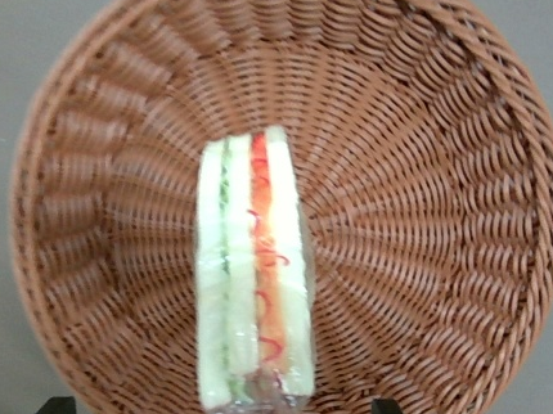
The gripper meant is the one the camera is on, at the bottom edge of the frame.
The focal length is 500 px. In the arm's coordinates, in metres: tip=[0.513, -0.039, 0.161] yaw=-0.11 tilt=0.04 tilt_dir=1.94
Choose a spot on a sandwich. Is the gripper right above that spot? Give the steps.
Sandwich: at (250, 279)
Spot straight below the gripper: (235, 366)
Error right in the image ≈ 0.006 m
Error up in the image ≈ 0.031 m
Image right, in the arm's axes = (cos(yaw), sin(yaw)) = (cos(-0.11), sin(-0.11)) = (0.994, -0.110)
Image up, in the arm's axes = (-sin(yaw), cos(yaw)) = (0.110, 0.994)
Move = error right * image right + error up * image up = 0.006 * (0.994, -0.110) + 0.031 * (0.110, 0.994) = (0.009, 0.030) m
New position = tip + move = (0.513, -0.039) + (0.009, 0.030) = (0.522, -0.009) m
Distance to move = sqrt(0.009^2 + 0.030^2) = 0.031 m
Lined up (within 0.02 m)? 0.031 >= 0.02, so no
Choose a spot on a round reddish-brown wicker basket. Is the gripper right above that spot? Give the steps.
Round reddish-brown wicker basket: at (427, 189)
Spot straight below the gripper: (235, 366)
Error right in the image ≈ 0.106 m
Error up in the image ≈ 0.068 m
Image right, in the arm's axes = (cos(yaw), sin(yaw)) = (cos(-0.11), sin(-0.11)) = (0.994, -0.110)
Image up, in the arm's axes = (-sin(yaw), cos(yaw)) = (0.110, 0.994)
Move = error right * image right + error up * image up = 0.106 * (0.994, -0.110) + 0.068 * (0.110, 0.994) = (0.113, 0.056) m
New position = tip + move = (0.513, -0.039) + (0.113, 0.056) = (0.626, 0.017) m
Distance to move = sqrt(0.113^2 + 0.056^2) = 0.126 m
Lined up (within 0.02 m)? 0.126 >= 0.02, so no
